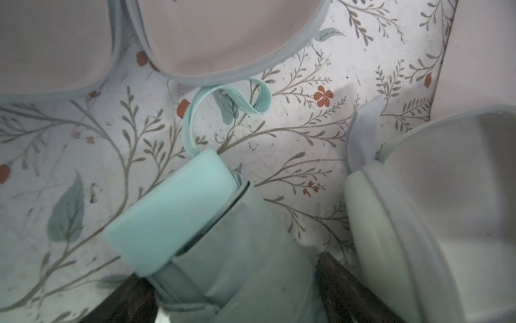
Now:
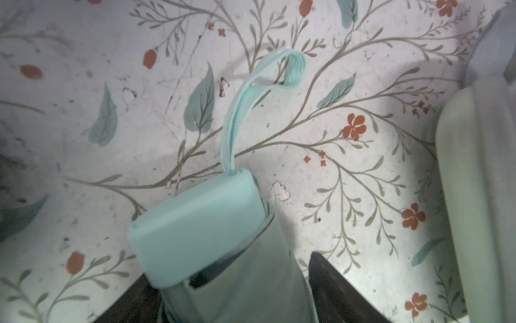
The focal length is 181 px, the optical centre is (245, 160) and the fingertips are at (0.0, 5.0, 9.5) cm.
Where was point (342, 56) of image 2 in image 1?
[226, 150]
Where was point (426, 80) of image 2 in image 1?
[313, 162]
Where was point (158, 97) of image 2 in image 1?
[14, 211]
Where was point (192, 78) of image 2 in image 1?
[56, 188]
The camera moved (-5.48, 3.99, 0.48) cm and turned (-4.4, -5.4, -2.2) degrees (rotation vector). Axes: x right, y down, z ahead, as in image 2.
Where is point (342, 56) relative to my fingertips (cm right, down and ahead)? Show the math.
In image 1: (226, 150)
Lens distortion: small
Without the rotation = (226, 150) rotated by (4.4, 5.4, 2.2) degrees = (244, 136)
Disparity in x = 244 - 342 = -98 px
Pixels from centre = 244 - 245 = -1 px
Depth = (focal length * move right - pixels from centre * move ahead) / disparity = (181 * (-5.48) - (-1) * 0.48) / (-98) = (-991.88 - (-0.48)) / (-98) = -991.4 / (-98) = 10.1 cm
Right of the camera: about 5.5 cm
Down from the camera: about -5.4 cm
From the fingertips = (right, down, depth) - fingertips = (5.5, -5.4, 10.1) - (0.0, 5.0, 9.5) = (5.5, -10.4, 0.6) cm
If I closed now, would that point be between the fingertips? no
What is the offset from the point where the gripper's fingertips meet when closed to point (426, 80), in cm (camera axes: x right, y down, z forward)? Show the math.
In image 1: (313, 162)
Lens distortion: small
Without the rotation = (313, 162) rotated by (4.4, 5.4, 2.2) degrees = (334, 151)
Disparity in x = 334 - 426 = -92 px
Pixels from centre = 334 - 245 = 89 px
Depth = (focal length * move right - pixels from centre * move ahead) / disparity = (181 * (-5.48) - 89 * 0.48) / (-92) = (-991.88 - 42.72) / (-92) = -1034.6 / (-92) = 11.2 cm
Right of the camera: about 11.3 cm
Down from the camera: about -4.6 cm
From the fingertips = (right, down, depth) - fingertips = (11.3, -4.6, 11.2) - (0.0, 5.0, 9.5) = (11.3, -9.6, 1.7) cm
If I closed now, would that point be between the fingertips? no
